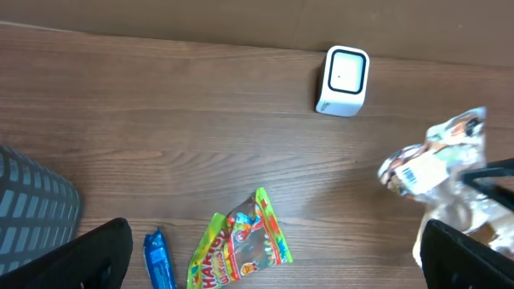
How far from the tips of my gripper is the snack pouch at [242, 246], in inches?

15.0 inches away.

